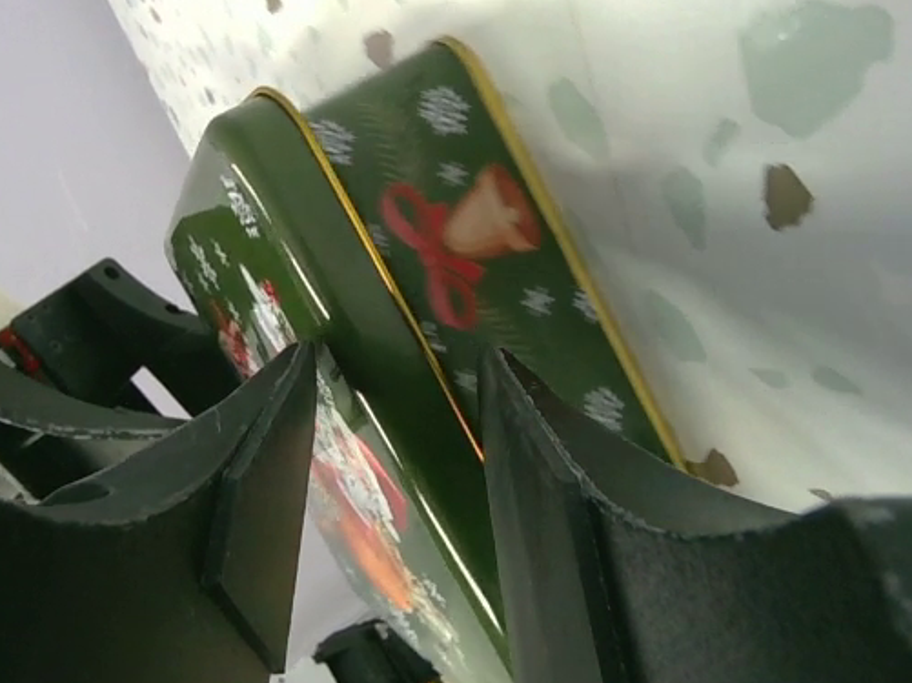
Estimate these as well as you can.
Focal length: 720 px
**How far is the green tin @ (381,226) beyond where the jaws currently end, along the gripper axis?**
1.9 centimeters

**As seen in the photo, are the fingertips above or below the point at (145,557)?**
above

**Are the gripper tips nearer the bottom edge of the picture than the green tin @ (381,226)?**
yes

